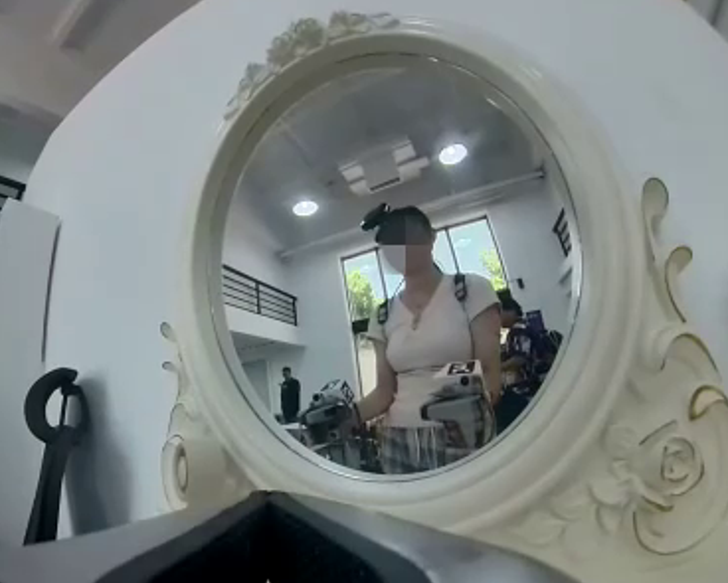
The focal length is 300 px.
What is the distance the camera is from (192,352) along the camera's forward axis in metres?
0.344

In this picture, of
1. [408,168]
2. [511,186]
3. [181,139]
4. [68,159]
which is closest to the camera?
[511,186]

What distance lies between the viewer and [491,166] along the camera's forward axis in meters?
0.330

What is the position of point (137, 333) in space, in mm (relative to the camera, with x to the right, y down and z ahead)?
(-441, 68, 474)

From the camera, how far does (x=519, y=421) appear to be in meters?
0.250

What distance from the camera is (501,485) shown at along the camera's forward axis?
8.34 inches

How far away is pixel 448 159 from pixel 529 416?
276mm

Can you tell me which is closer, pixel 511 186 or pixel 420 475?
pixel 420 475

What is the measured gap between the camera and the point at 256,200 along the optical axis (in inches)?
16.99

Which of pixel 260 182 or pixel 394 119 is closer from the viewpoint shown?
pixel 394 119

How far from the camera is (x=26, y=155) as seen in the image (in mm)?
2393

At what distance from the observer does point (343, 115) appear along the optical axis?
16.50 inches

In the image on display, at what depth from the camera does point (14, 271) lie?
64.2 centimetres

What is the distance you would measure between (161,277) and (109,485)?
50.0 cm

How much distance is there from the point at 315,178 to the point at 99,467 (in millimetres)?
772

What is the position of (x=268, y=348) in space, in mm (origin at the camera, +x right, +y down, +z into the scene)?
(-118, 70, 356)

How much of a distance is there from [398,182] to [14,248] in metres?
1.357

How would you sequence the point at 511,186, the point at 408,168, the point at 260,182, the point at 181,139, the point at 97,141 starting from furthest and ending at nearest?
the point at 97,141, the point at 181,139, the point at 260,182, the point at 408,168, the point at 511,186

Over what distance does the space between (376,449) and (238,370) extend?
7.94 inches

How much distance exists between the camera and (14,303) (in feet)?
2.028

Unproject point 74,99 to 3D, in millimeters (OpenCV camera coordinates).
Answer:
(-4084, -3346, 2977)

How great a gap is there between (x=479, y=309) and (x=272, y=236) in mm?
276
